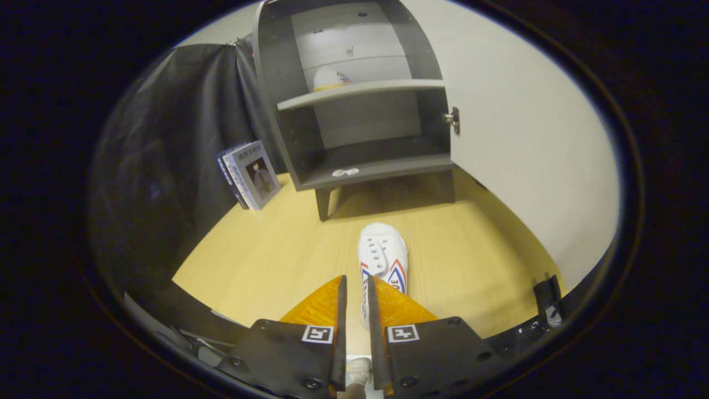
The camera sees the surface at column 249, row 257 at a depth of 38.0 cm.
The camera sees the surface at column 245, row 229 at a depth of 48.9 cm.
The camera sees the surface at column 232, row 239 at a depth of 45.5 cm.
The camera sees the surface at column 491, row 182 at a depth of 22.9 cm.
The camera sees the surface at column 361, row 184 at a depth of 56.0 cm.
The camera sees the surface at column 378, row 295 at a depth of 11.3 cm.
